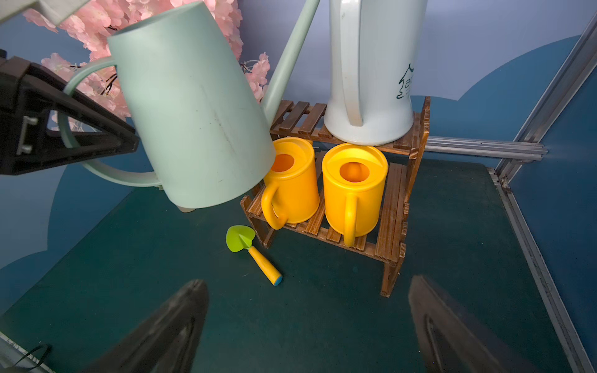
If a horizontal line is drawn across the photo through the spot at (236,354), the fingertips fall above it.
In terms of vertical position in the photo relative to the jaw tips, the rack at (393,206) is further up.
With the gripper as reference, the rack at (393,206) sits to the right.
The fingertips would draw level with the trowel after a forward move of 32.1 centimetres.
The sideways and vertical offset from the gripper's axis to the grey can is 9.9 centimetres right and 7.2 centimetres up.
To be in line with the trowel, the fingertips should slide 11.6 centimetres left.
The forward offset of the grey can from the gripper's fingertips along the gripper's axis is 22.5 centimetres.
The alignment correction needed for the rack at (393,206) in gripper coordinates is 17.2 centimetres right and 13.0 centimetres down.
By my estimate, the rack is 38.6 centimetres from the camera.
